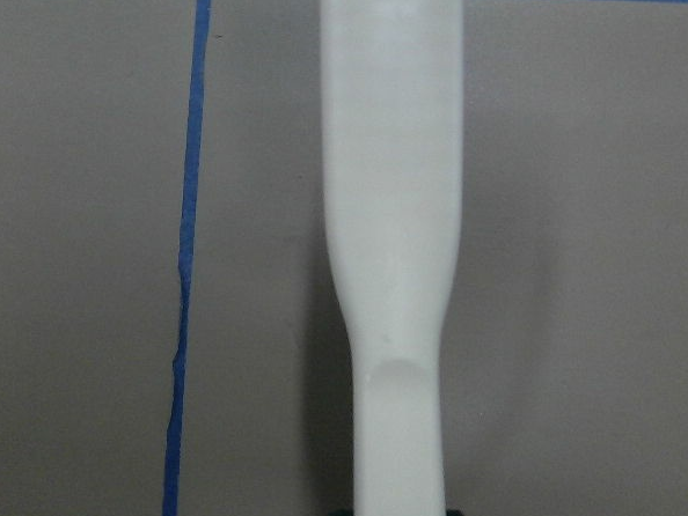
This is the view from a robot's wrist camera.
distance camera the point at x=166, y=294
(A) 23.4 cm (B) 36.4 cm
B
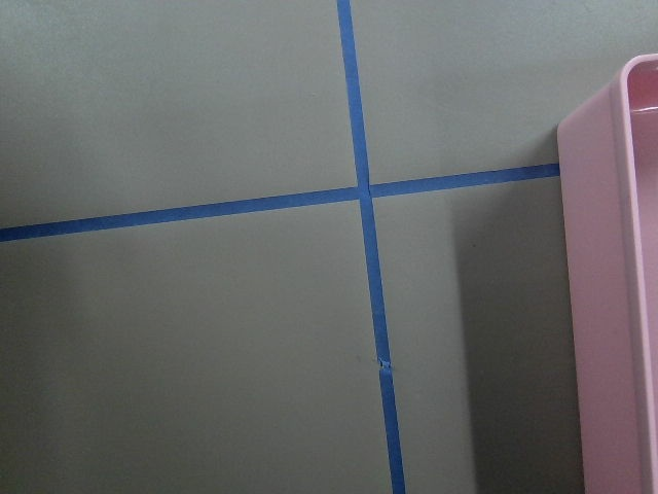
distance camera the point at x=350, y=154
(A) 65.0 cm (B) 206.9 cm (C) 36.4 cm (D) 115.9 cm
C
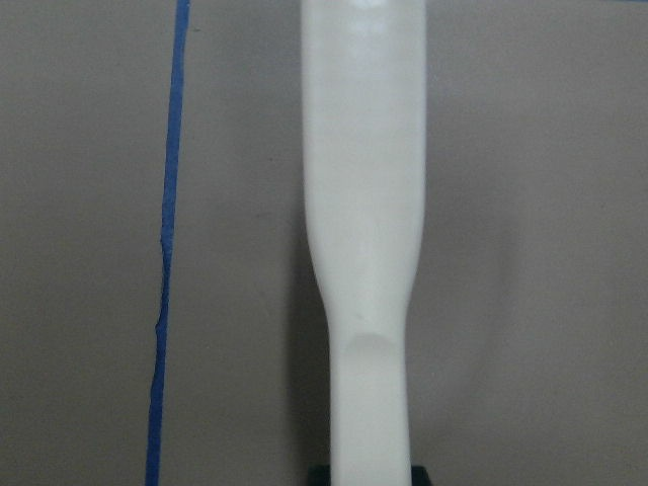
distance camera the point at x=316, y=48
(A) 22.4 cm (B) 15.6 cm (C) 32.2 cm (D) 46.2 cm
B
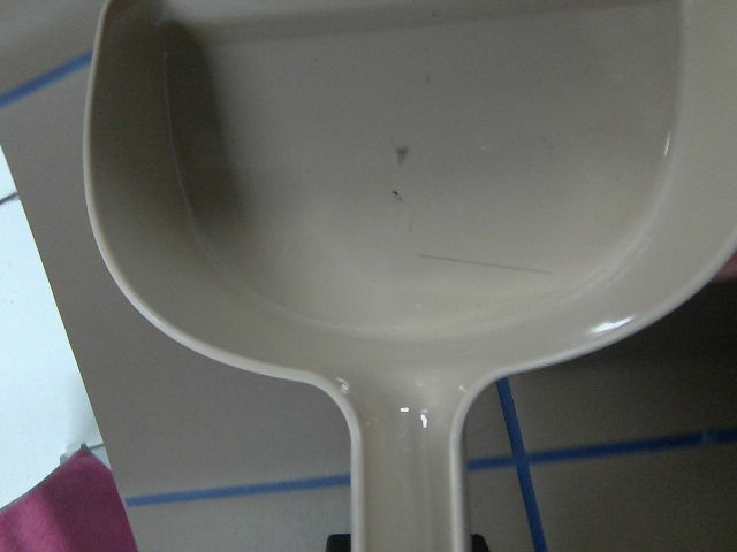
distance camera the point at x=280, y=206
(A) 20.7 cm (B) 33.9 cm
A
